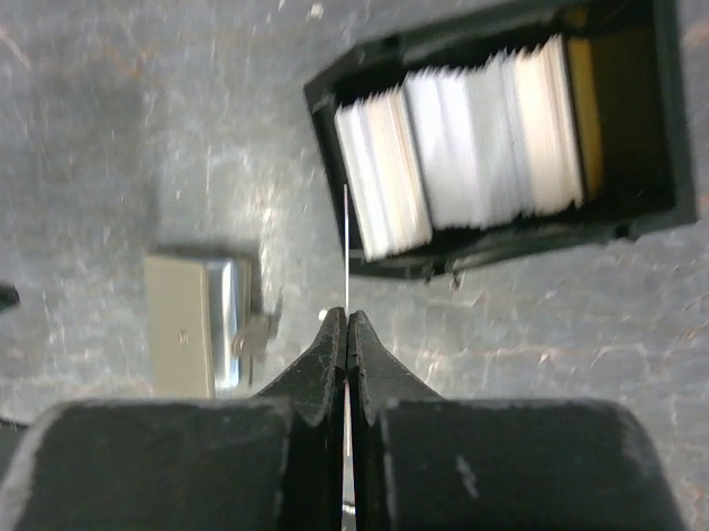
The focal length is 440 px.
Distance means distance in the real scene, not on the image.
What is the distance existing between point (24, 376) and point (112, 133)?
8.68 inches

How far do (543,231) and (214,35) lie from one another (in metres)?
0.244

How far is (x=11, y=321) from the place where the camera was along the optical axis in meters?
0.354

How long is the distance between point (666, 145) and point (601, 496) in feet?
0.741

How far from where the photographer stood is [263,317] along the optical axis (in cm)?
32.6

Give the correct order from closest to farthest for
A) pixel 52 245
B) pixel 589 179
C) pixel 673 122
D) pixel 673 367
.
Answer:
pixel 673 122, pixel 589 179, pixel 673 367, pixel 52 245

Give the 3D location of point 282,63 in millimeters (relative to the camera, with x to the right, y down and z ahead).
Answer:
(-48, -134, 290)

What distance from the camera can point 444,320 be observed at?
0.310 m

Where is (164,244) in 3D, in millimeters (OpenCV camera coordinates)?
(-141, -16, 325)

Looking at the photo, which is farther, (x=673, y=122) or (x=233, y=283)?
(x=233, y=283)

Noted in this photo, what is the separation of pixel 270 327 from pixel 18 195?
217 millimetres

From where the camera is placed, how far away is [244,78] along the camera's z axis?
11.62 inches

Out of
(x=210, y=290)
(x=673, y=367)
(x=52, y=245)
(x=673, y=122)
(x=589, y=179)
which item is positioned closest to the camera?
(x=673, y=122)

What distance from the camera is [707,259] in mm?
282

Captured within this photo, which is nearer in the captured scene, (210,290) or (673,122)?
(673,122)

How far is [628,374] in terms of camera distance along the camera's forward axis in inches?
11.90

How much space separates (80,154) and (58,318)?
0.132 meters

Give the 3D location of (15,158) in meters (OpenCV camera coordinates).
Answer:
(-0.254, -0.080, 0.326)

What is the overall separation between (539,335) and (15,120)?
409 mm

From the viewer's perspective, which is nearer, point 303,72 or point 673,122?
point 673,122

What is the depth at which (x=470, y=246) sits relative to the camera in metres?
0.235

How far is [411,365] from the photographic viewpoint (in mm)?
320

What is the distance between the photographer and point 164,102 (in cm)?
30.5
